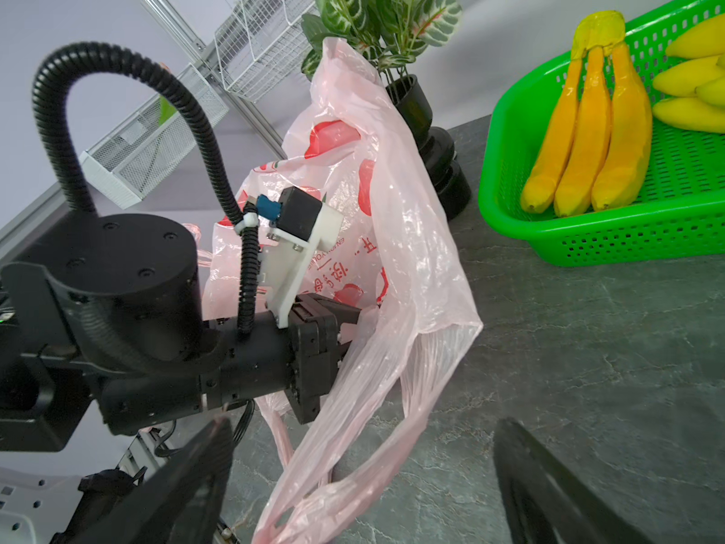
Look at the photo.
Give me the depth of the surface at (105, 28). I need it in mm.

610 millimetres

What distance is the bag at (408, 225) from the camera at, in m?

0.163 metres

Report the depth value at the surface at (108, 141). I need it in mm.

582 millimetres

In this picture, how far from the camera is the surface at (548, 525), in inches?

3.0 inches

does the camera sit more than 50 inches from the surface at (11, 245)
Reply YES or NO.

NO

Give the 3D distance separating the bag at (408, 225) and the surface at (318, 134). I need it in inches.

5.2 inches

